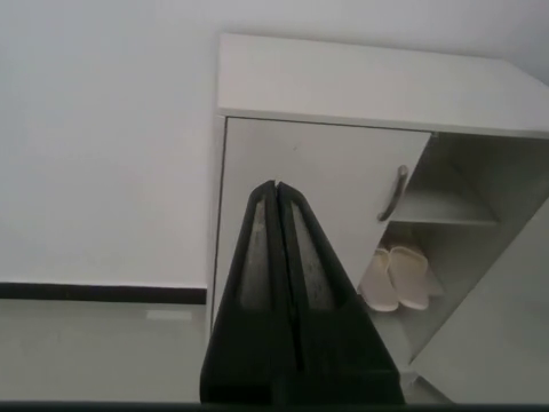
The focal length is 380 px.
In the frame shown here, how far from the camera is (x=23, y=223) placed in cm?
71.6

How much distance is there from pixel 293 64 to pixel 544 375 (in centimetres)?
61.0

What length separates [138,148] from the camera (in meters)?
0.64

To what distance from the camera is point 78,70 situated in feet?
1.78

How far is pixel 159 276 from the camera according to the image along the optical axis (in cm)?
86.1

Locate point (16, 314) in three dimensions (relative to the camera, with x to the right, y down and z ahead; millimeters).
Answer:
(-608, 255, 831)

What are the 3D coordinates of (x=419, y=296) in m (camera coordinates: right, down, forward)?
(0.251, 0.160, 0.677)

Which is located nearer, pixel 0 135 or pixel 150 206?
pixel 0 135

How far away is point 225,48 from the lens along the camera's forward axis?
47.6 cm

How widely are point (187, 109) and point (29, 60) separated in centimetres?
23.8

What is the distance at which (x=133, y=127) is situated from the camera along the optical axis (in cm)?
61.1

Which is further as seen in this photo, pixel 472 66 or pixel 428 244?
pixel 428 244

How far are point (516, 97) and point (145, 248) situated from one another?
2.272 ft

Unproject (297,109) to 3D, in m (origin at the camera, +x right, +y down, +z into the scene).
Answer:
(0.021, -0.092, 0.363)

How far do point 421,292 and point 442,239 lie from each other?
10.8 cm

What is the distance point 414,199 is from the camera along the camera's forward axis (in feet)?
1.99

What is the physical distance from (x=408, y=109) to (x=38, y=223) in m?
0.71

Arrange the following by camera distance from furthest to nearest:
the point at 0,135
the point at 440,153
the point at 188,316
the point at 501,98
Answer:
the point at 188,316 > the point at 440,153 > the point at 0,135 > the point at 501,98

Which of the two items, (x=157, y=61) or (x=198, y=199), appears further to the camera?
(x=198, y=199)

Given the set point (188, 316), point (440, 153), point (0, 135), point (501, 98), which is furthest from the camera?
point (188, 316)

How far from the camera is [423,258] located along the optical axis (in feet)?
2.37

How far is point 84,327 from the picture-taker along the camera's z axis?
2.743ft

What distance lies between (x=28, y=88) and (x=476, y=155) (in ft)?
2.38
